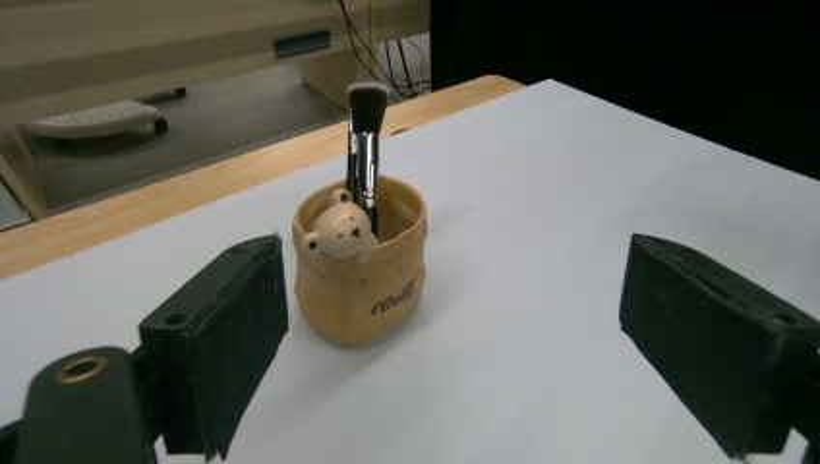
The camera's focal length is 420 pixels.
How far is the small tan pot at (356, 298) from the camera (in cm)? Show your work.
Actual span ≈ 7.2 cm
Edge pixels: (298, 261), (422, 261)
Apparent span = 422 − 298 = 124 px
Depth = focal length × actual span / apparent span = 420 × 7.2 / 124 = 24.4 cm
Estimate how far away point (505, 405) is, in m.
0.237
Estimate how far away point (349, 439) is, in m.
0.220
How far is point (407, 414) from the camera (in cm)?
23.1
